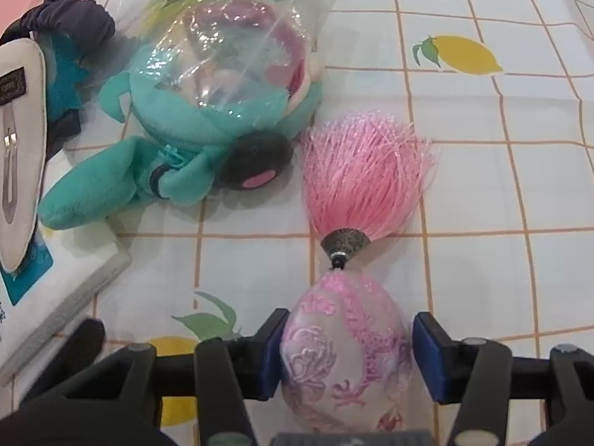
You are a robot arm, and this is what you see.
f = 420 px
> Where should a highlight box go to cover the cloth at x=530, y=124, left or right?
right
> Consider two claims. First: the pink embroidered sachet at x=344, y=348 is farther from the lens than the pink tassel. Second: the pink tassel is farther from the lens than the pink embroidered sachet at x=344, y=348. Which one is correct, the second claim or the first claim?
the second claim
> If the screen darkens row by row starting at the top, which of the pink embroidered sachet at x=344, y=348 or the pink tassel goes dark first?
the pink tassel
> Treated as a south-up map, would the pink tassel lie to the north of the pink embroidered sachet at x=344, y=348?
no
